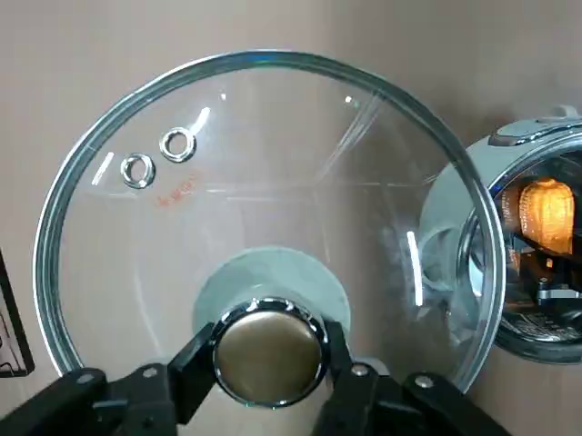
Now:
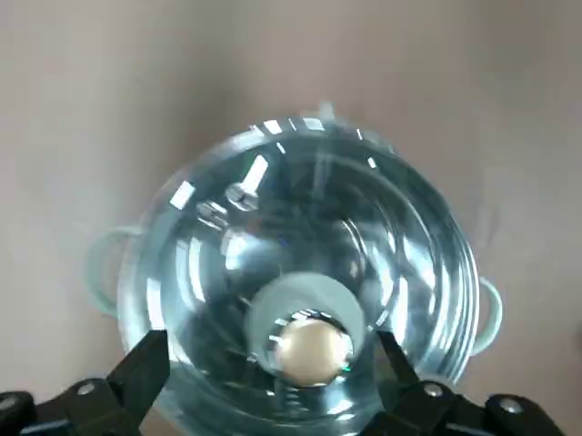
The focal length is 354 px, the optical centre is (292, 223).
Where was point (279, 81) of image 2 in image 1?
[485, 93]
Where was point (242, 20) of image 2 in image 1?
[451, 53]
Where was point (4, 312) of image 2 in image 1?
hidden
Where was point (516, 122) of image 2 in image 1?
out of view
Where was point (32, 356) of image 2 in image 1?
hidden
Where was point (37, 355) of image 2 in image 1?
hidden
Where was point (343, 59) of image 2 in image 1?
[536, 64]
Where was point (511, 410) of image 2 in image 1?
on the gripper
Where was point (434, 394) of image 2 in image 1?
on the gripper
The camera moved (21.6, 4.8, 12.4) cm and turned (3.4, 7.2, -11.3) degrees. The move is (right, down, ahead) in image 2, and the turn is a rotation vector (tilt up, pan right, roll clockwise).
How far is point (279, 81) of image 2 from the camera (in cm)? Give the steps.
Same point in image 1: (485, 93)
Lens distortion: small
With the camera's turn undone = (485, 93) rotated by (-3.4, -7.2, 11.3) degrees = (446, 156)
Parallax in x = 446 − 279 = 167 px
Pixels from centre = 446 − 292 = 154 px
Depth = (focal length × move right − pixels from centre × move ahead) ÷ parallax = (354 × 21.6 − 154 × 12.4) ÷ 167 = (7646.4 − 1909.6) ÷ 167 = 5736.8 ÷ 167 = 34.4 cm
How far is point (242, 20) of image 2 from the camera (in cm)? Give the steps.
Same point in image 1: (451, 53)
Lens distortion: small
With the camera's turn undone = (451, 53) rotated by (-3.4, -7.2, 11.3) degrees = (423, 113)
Parallax in x = 423 − 242 = 181 px
Pixels from centre = 423 − 292 = 131 px
Depth = (focal length × move right − pixels from centre × move ahead) ÷ parallax = (354 × 21.6 − 131 × 12.4) ÷ 181 = (7646.4 − 1624.4) ÷ 181 = 6022 ÷ 181 = 33.3 cm
